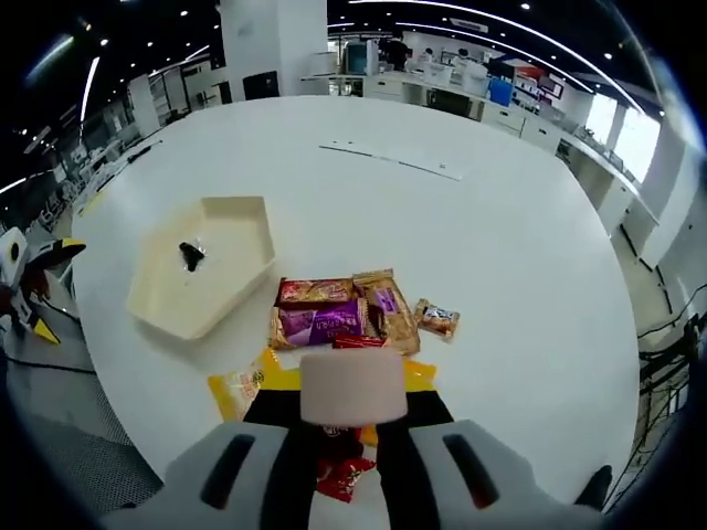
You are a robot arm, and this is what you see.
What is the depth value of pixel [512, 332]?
Approximately 19.1 centimetres

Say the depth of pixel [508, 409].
Approximately 14.4 centimetres

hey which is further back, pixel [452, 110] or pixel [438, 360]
Pixel [452, 110]

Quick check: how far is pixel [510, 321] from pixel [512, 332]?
Approximately 1.3 centimetres

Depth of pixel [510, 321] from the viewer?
Approximately 19.9 centimetres

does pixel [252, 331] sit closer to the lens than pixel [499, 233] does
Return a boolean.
True

